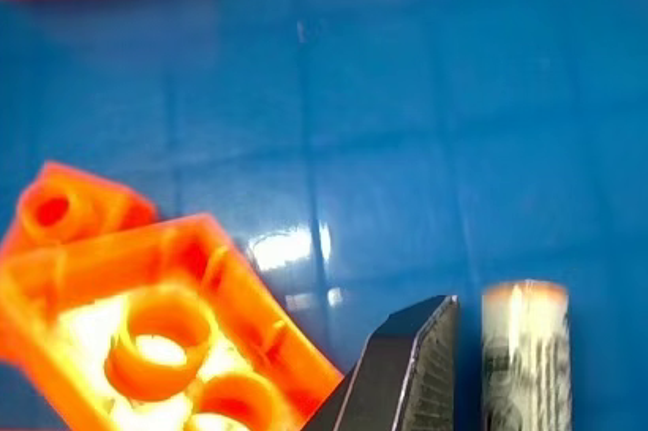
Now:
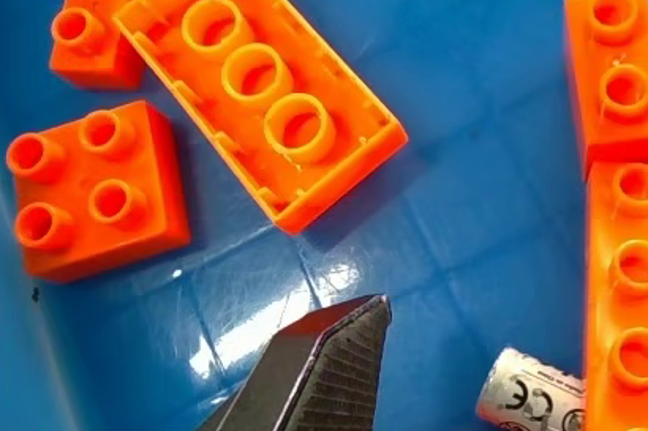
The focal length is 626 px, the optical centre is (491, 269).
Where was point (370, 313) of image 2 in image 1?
on the gripper
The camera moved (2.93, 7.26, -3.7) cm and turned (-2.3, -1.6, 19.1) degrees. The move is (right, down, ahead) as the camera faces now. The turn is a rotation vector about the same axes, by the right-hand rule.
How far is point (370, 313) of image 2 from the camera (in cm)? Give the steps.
In image 1: it moves with the camera, so can't triangulate
Depth by eye ≈ 9.3 cm
